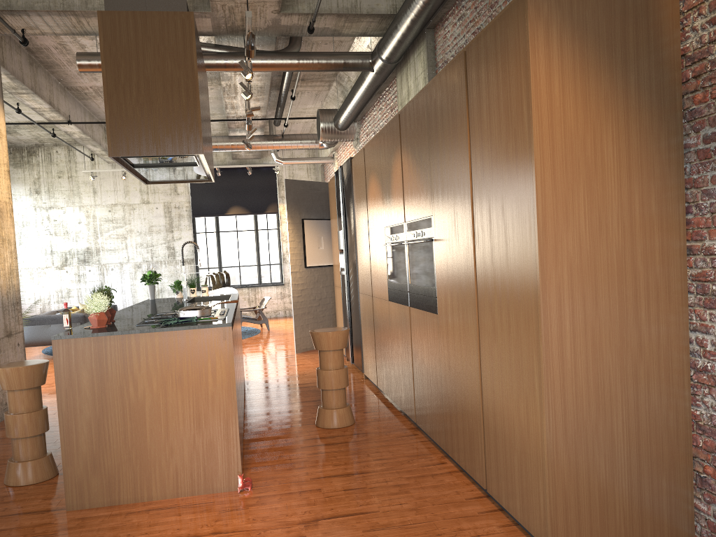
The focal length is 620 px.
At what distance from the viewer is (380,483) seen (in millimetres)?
4614

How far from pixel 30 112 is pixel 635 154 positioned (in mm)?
14005

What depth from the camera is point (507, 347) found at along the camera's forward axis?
366cm

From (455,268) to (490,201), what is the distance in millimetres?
818

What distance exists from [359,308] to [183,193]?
35.9 feet

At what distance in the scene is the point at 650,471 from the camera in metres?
3.37

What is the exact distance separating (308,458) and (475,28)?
444 centimetres

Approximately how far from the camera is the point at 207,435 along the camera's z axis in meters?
4.58

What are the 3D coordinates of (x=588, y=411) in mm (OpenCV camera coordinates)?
(1222, 653, 3288)

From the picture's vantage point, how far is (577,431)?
10.8ft

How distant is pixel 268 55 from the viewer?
8226mm

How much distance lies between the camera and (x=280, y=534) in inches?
152

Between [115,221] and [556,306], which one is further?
[115,221]

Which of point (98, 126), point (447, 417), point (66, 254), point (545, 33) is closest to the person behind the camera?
point (545, 33)

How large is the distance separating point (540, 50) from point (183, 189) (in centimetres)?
1582

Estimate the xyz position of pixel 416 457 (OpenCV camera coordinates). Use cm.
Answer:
(48, 140, 514)

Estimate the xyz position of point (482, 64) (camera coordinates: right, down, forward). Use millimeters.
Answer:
(755, -1353, 3747)

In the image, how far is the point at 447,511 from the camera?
4050 mm

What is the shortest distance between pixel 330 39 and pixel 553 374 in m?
8.43

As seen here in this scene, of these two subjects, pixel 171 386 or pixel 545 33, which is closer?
pixel 545 33

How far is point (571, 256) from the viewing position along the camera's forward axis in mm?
3233

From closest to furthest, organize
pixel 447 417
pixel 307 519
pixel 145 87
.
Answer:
pixel 307 519 → pixel 145 87 → pixel 447 417

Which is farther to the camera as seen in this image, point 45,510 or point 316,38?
point 316,38
